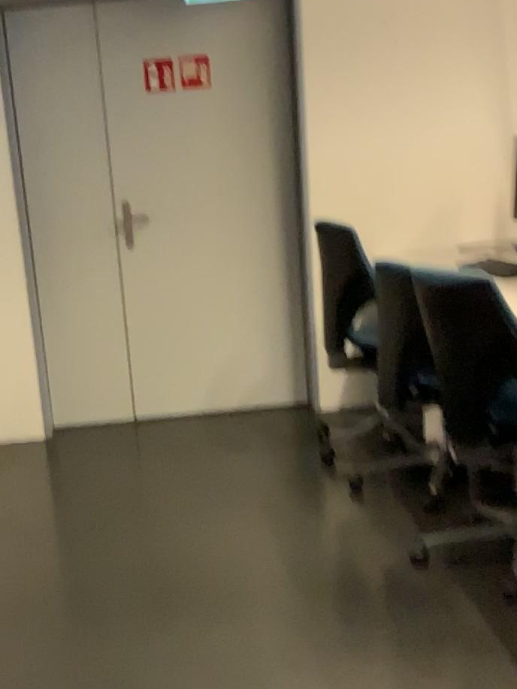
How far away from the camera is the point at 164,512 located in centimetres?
452

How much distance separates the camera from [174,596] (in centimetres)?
375

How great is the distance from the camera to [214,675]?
10.5ft

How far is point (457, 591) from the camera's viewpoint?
3.68 m

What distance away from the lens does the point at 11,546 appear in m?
4.25

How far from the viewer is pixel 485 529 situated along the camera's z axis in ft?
13.1
